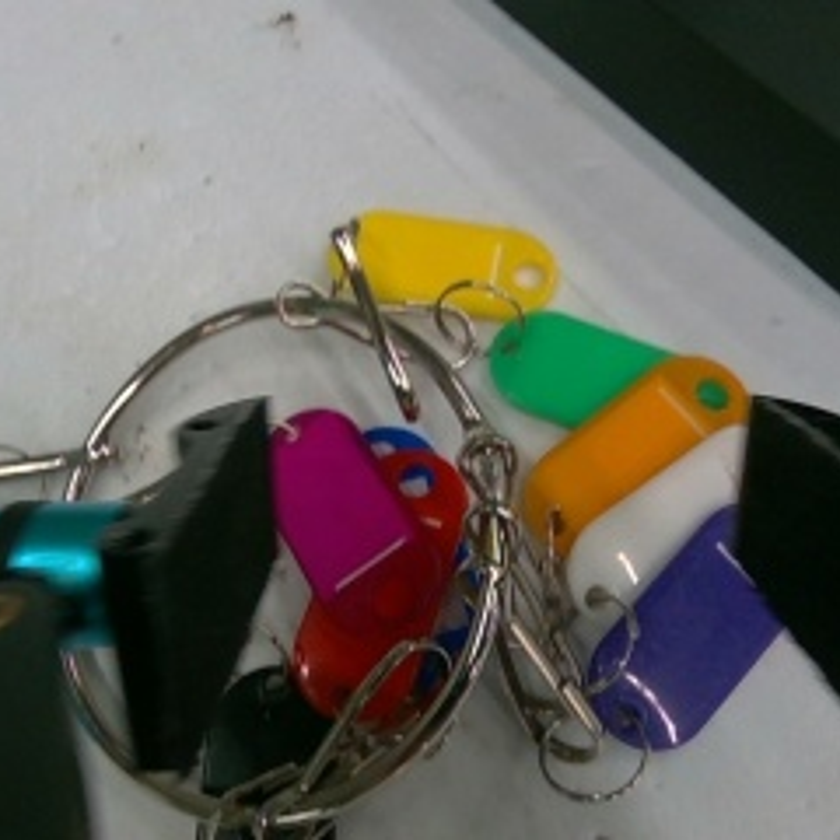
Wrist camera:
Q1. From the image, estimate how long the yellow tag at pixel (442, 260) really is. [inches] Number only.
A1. 1.7

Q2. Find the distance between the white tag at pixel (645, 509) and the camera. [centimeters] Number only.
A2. 13.1

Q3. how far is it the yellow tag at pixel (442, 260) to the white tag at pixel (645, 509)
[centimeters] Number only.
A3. 6.6

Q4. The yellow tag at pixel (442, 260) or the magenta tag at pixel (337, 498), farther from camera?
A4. yellow tag

